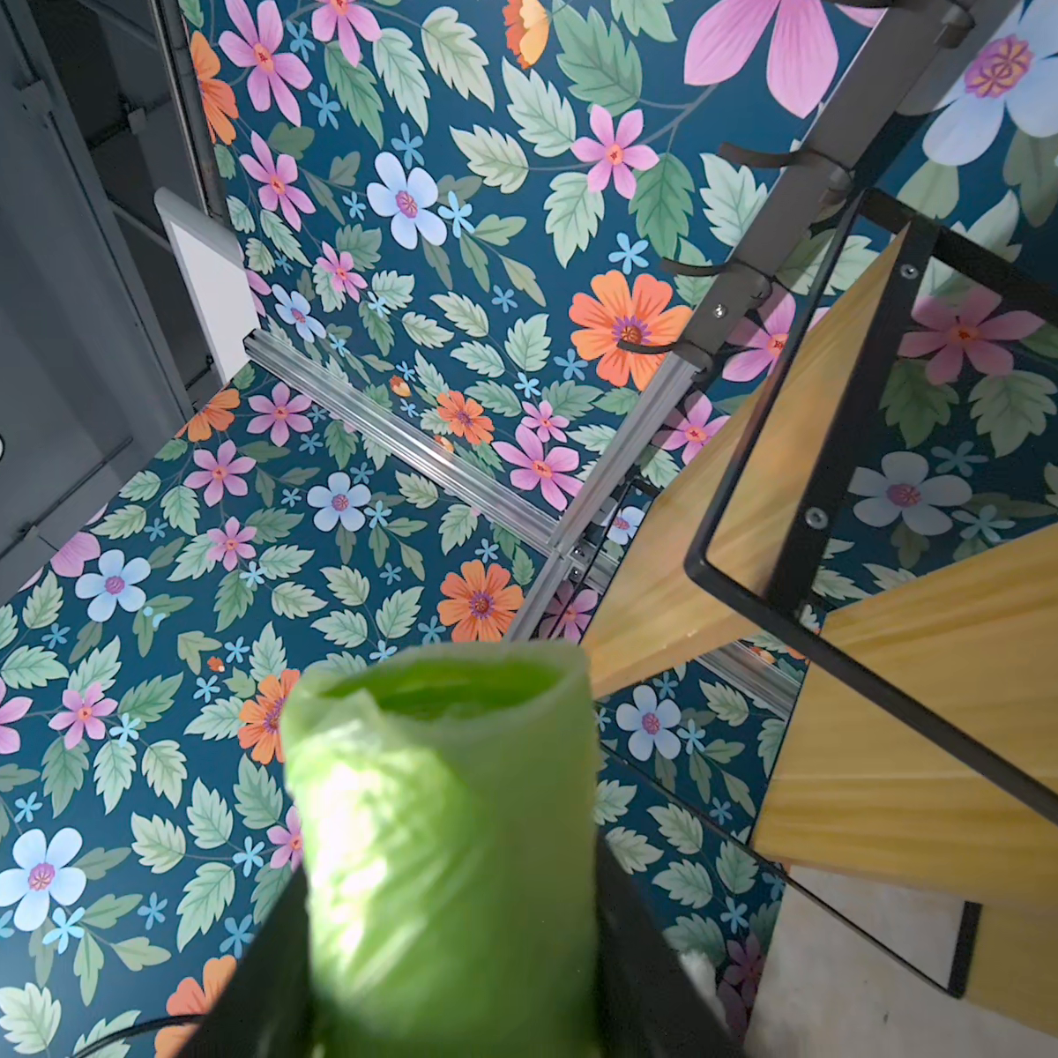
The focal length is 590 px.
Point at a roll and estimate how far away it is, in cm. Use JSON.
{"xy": [440, 805], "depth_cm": 6.4}
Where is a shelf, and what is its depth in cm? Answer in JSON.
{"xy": [1035, 659], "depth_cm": 29.6}
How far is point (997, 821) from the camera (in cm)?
26.9
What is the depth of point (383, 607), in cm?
77.0
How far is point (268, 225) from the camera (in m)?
0.69
